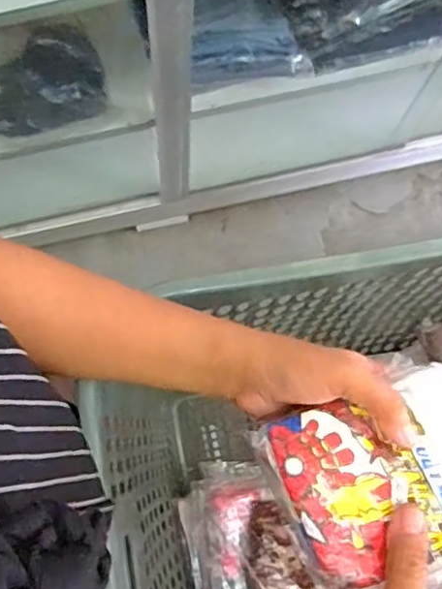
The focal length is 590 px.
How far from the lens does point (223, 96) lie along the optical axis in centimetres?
104.0

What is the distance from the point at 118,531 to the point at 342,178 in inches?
46.33

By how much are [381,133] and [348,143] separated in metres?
0.07

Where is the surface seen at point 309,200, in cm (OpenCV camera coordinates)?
(21.5, -23.8, 148.5)

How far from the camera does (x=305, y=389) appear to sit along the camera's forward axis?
35.4 cm

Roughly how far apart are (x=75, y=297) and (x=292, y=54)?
2.557 ft

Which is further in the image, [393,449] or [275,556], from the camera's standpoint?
[275,556]

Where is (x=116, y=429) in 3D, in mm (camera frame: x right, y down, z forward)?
(-84, 106, 468)

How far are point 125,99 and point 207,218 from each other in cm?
51.1

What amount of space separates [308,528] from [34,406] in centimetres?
16.4

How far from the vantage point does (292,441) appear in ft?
1.16

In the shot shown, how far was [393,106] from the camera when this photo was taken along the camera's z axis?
131.8 centimetres

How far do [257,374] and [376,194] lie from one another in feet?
4.08

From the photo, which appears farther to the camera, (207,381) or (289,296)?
(289,296)

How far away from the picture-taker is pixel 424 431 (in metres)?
0.35

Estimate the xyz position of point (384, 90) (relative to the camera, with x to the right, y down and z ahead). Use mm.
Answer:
(351, -448, 1304)

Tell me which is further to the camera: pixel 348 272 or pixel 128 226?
pixel 128 226

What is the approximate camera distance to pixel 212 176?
141.9cm

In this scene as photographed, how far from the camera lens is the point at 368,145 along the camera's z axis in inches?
53.96

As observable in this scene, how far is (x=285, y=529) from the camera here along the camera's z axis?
61.3 cm

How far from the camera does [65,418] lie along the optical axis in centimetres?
34.1

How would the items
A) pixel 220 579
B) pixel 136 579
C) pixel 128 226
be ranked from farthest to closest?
pixel 128 226 > pixel 220 579 > pixel 136 579

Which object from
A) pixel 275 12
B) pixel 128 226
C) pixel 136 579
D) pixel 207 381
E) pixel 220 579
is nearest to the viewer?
pixel 207 381
